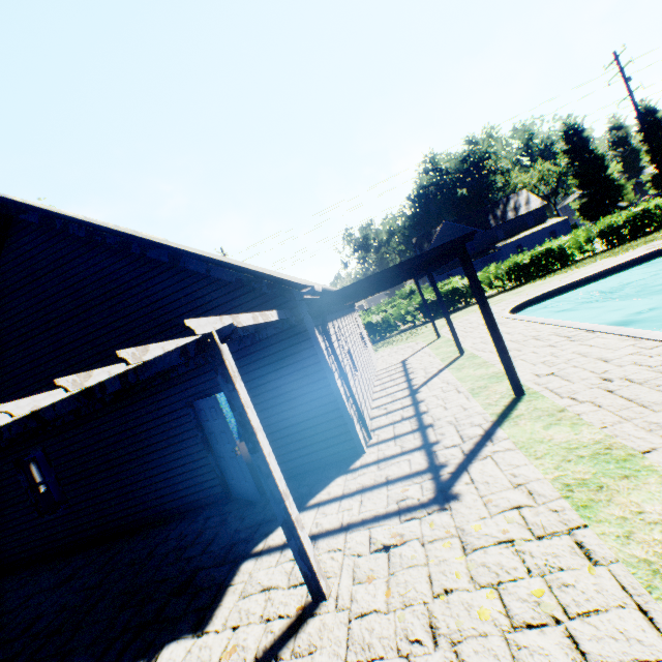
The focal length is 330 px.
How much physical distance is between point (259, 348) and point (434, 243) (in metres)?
57.1

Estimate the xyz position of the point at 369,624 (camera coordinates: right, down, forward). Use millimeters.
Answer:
(350, 2647, 2988)

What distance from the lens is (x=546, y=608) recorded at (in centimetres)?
252

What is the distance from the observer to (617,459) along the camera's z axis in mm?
3715

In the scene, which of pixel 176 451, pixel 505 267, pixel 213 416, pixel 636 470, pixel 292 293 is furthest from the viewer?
pixel 505 267

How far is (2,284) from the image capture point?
7.55 metres

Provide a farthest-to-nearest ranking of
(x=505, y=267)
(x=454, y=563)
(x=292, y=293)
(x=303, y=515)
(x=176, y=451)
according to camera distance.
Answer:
(x=505, y=267) > (x=176, y=451) > (x=292, y=293) > (x=303, y=515) > (x=454, y=563)

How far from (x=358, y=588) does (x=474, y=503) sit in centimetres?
163

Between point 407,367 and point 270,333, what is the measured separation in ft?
23.3

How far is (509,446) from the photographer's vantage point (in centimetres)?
479

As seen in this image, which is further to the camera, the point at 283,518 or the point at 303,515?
the point at 303,515

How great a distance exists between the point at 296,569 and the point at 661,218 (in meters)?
29.2

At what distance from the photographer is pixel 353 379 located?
8.38 meters

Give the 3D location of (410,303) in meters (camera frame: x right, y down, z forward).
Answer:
(5.80, -2.01, 24.28)

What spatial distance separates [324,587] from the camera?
11.4 ft

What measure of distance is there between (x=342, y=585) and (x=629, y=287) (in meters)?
18.5

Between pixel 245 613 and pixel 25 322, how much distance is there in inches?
310

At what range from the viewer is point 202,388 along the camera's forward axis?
6988 mm

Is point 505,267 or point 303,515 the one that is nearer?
point 303,515

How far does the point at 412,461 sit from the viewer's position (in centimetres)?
548

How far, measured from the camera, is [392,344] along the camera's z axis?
19531mm

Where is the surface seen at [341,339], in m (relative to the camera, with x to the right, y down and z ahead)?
(0.31, 0.25, 9.54)

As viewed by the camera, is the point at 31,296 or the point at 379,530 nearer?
the point at 379,530
